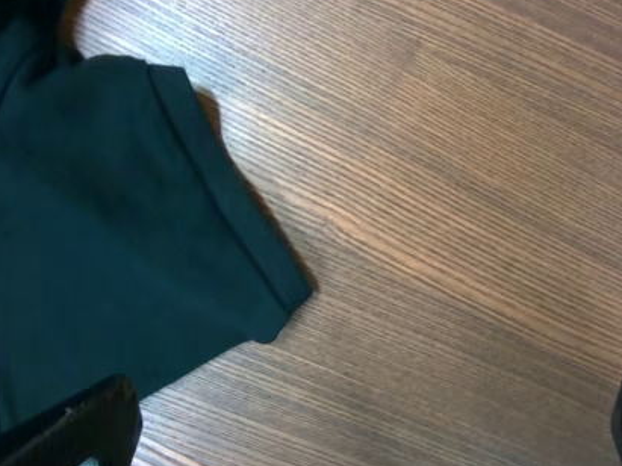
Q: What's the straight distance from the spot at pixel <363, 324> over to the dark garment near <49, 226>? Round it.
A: Roughly 14cm
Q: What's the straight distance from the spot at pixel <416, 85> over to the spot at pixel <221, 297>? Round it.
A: Roughly 13cm
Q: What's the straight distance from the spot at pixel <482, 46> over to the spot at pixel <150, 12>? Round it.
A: Roughly 15cm
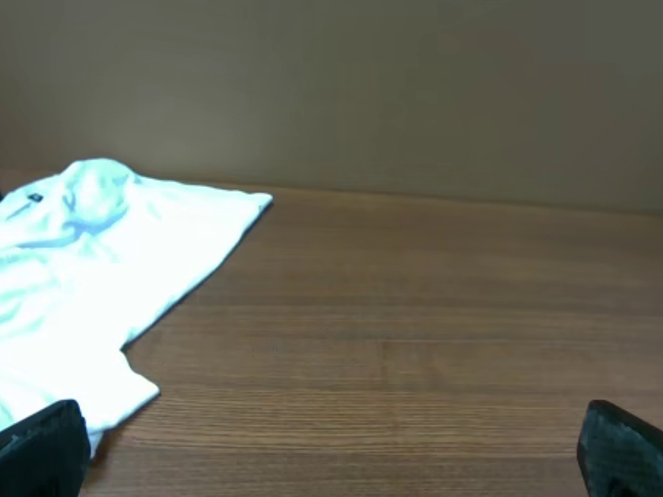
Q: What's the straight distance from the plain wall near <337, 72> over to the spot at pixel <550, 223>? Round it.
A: Roughly 31cm
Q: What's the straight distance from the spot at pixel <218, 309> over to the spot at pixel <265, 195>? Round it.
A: Roughly 21cm
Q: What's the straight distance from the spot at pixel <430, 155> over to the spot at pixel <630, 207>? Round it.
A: Roughly 29cm
